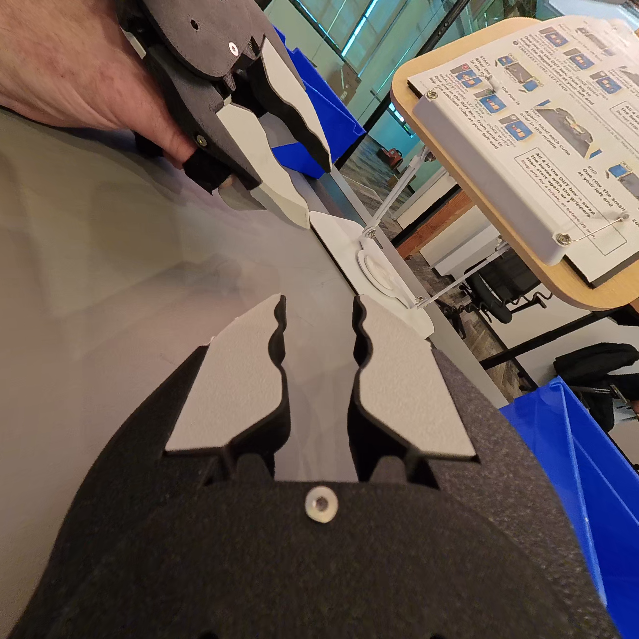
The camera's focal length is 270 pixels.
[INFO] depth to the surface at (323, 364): 0.220 m
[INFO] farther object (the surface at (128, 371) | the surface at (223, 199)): The surface at (223, 199)
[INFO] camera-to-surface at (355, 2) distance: 4.484 m
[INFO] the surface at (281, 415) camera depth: 0.071 m
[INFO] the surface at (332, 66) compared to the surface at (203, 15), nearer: The surface at (203, 15)
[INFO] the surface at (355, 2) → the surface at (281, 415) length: 6.942 m
